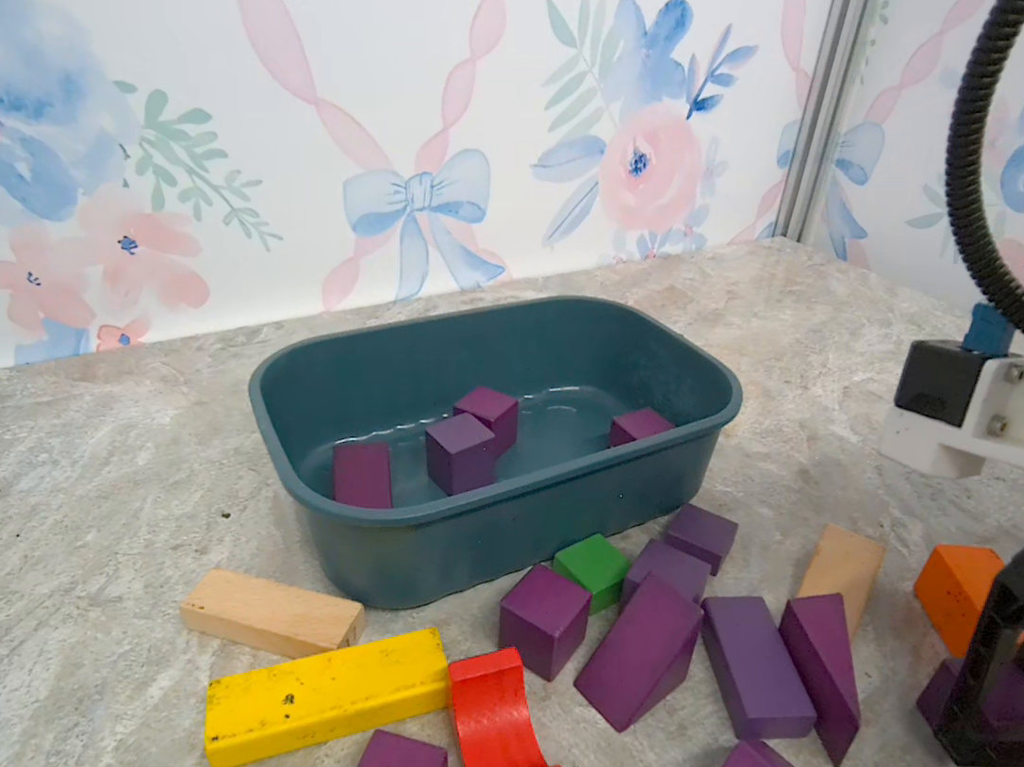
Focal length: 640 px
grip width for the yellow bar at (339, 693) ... 3.1 cm
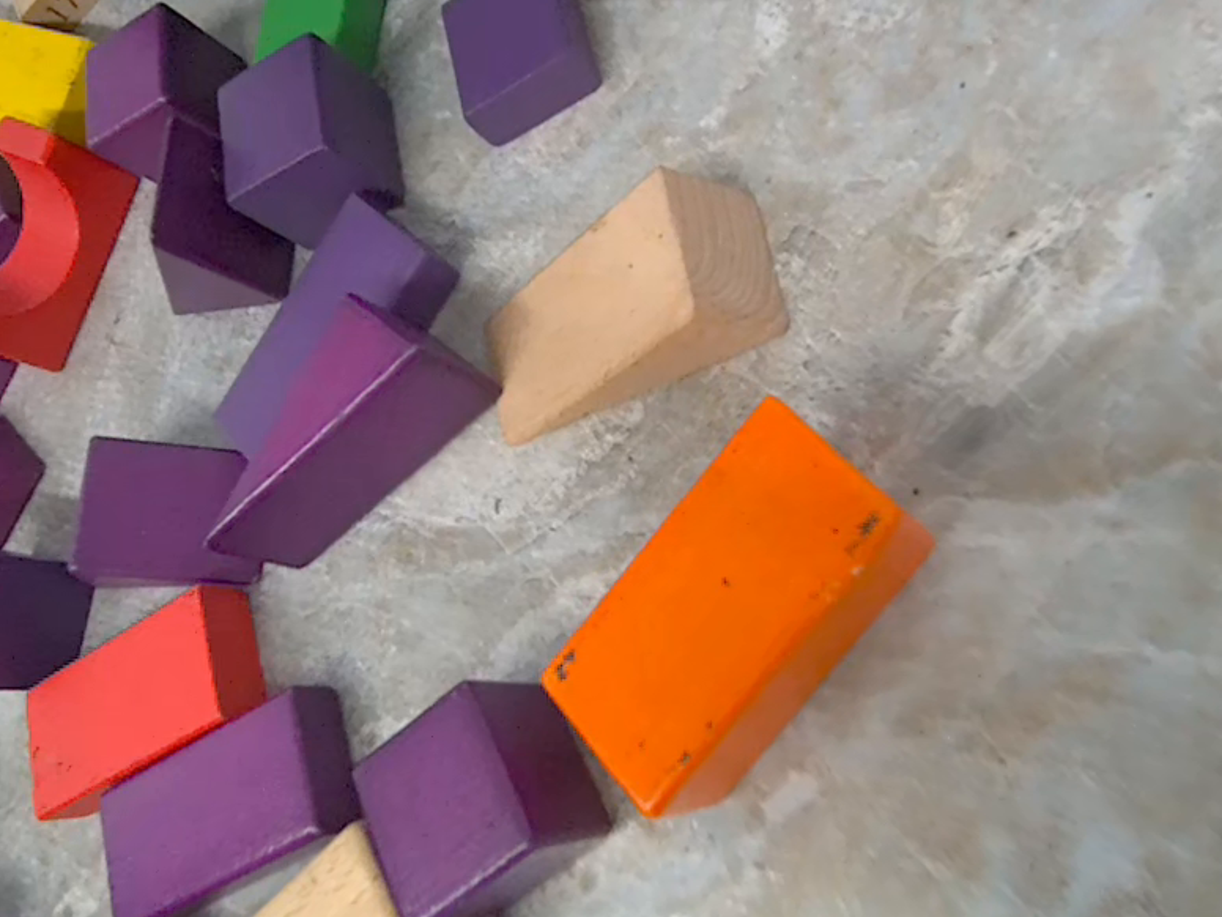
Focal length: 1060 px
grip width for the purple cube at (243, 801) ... 3.2 cm
